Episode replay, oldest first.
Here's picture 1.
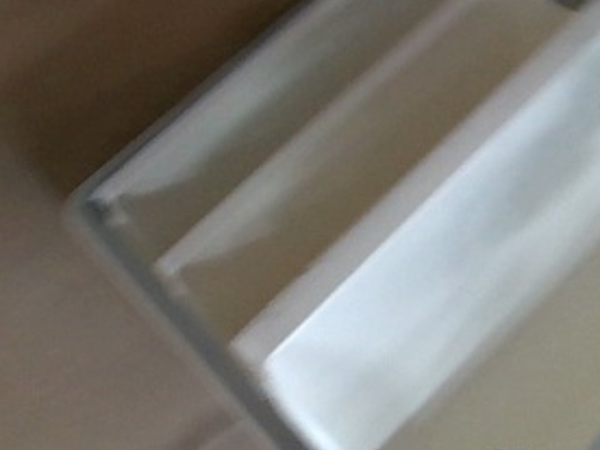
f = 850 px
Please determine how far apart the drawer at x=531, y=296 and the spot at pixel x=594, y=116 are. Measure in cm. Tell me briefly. Around 9.9 cm.
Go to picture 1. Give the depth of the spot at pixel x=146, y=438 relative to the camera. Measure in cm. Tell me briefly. About 64.3 cm from the camera.
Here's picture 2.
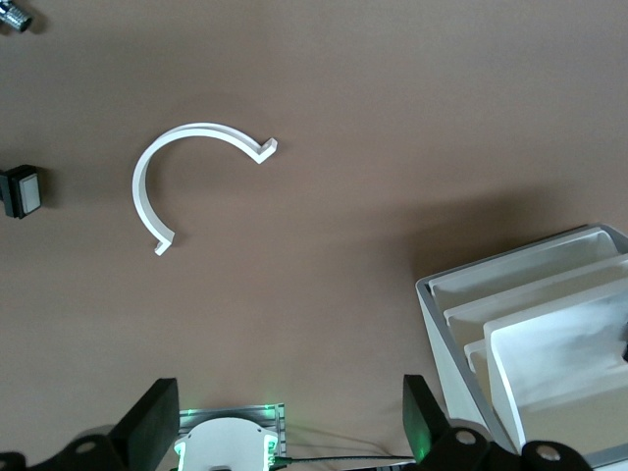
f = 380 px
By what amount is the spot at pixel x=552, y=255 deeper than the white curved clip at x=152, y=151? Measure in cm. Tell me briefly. Depth difference is 12.4 cm.
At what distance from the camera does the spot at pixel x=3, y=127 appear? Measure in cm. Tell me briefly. Roughly 38.5 cm from the viewpoint.
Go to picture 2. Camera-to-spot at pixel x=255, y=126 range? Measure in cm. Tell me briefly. 41.3 cm, roughly.
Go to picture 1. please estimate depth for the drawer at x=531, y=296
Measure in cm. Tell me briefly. Maybe 41.8 cm.
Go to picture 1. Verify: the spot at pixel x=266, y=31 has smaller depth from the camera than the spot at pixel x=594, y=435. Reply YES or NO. NO
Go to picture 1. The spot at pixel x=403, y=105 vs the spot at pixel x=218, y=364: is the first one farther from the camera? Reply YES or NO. YES
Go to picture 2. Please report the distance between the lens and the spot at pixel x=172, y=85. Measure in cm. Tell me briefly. Roughly 38.2 cm from the viewpoint.
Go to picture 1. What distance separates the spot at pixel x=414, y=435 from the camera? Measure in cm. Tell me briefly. 39.5 cm.
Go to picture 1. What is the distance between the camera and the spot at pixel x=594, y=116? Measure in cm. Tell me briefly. 36.5 cm, roughly.
